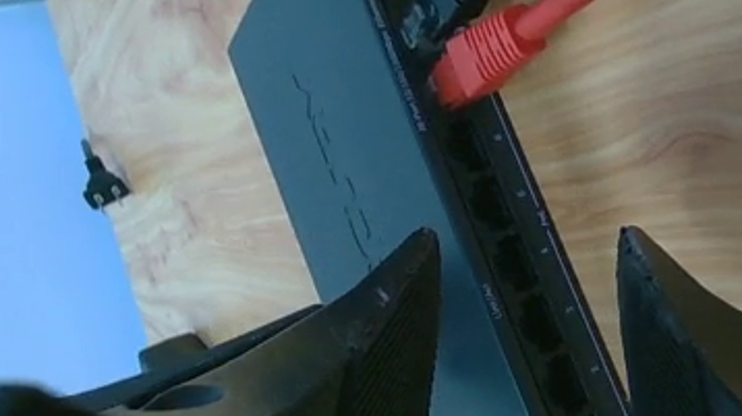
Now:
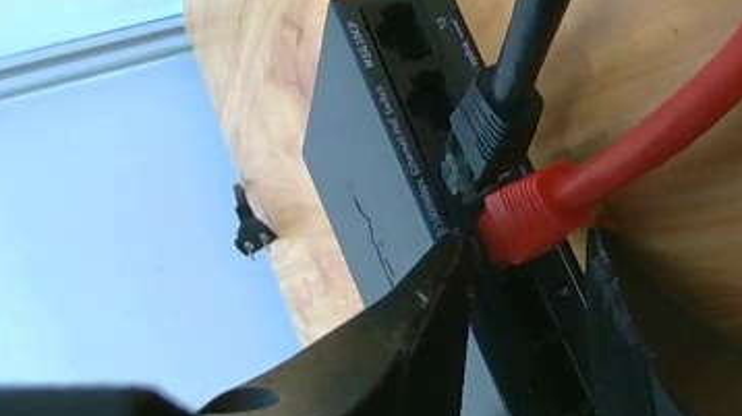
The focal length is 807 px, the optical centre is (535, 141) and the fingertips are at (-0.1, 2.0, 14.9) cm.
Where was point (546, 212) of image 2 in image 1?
[509, 41]
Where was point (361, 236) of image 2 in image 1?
[293, 115]
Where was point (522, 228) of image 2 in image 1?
[482, 62]
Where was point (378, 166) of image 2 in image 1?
[336, 30]
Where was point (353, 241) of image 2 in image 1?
[279, 127]
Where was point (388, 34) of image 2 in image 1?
out of view
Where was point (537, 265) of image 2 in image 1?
[478, 111]
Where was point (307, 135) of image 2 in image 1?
[241, 27]
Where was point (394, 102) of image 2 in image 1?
out of view
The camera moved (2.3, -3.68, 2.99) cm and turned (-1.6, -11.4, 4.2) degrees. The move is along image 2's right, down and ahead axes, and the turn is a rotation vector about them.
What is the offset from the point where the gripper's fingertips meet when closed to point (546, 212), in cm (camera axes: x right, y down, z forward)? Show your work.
Same point in image 1: (509, 41)
Lens distortion: small
Without the rotation = (509, 41) rotated by (1.6, 11.4, -4.2) degrees = (663, 13)
Shift in y = 13 - 212 = -199 px
Pixels from centre = 13 - 141 = -128 px
Depth = (focal length * move down - pixels from centre * move ahead) / shift = (807 * (-3.68) - (-128) * 2.99) / (-199) = (-2969.76 - (-382.72)) / (-199) = -2587.04 / (-199) = 13.0 cm
Right of the camera = (x - centre x) * depth / focal length = (546 - 535) * 13.0 / 807 = 0.2 cm
Down from the camera = (y - centre y) * depth / focal length = (212 - 141) * 13.0 / 807 = 1.1 cm
Offset = (right, down, depth) - fingertips = (0.2, 1.1, 13.0) - (-0.1, 2.0, 14.9) = (0.3, -0.9, -1.9) cm
Between the fingers? no
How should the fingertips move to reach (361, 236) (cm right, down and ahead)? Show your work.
Same point in image 1: (293, 115)
Lens distortion: small
Without the rotation = (293, 115) rotated by (1.6, 11.4, -4.2) degrees = (458, 105)
Shift in y = 105 - 236 = -131 px
Pixels from centre = 105 - 141 = -36 px
Depth = (focal length * move down - pixels from centre * move ahead) / shift = (807 * (-3.68) - (-36) * 2.99) / (-131) = (-2969.76 - (-107.64)) / (-131) = -2862.12 / (-131) = 21.8 cm
Right of the camera = (x - centre x) * depth / focal length = (361 - 535) * 21.8 / 807 = -4.7 cm
Down from the camera = (y - centre y) * depth / focal length = (236 - 141) * 21.8 / 807 = 2.6 cm
Offset = (right, down, depth) - fingertips = (-4.7, 2.6, 21.8) - (-0.1, 2.0, 14.9) = (-4.6, 0.6, 6.9) cm
Between the fingers? no
